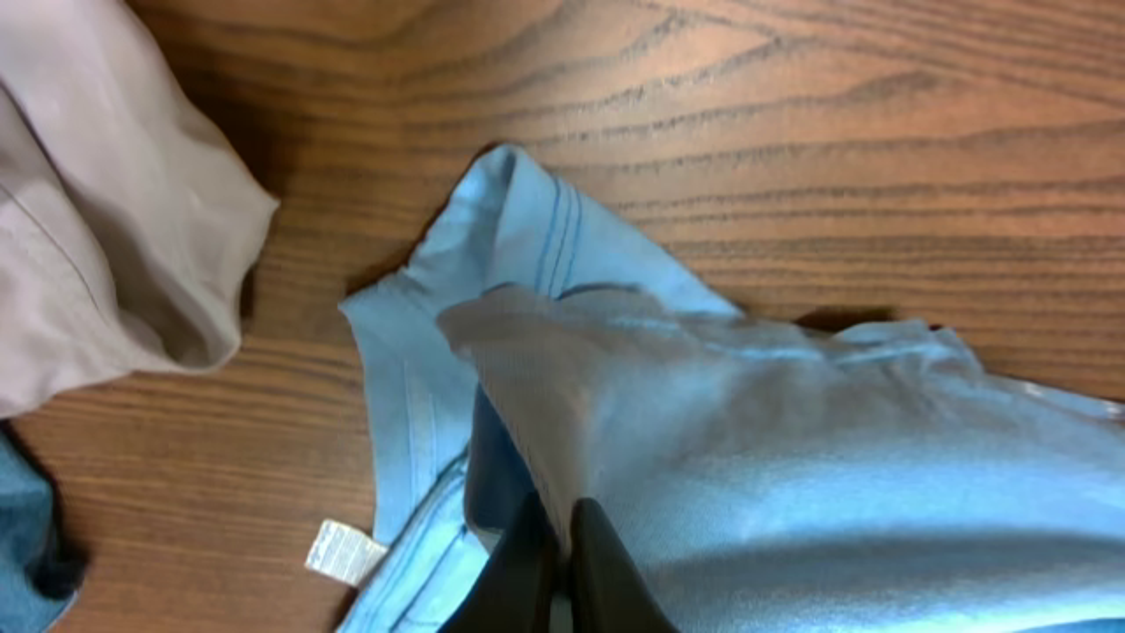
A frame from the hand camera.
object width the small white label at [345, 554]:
2.5 cm
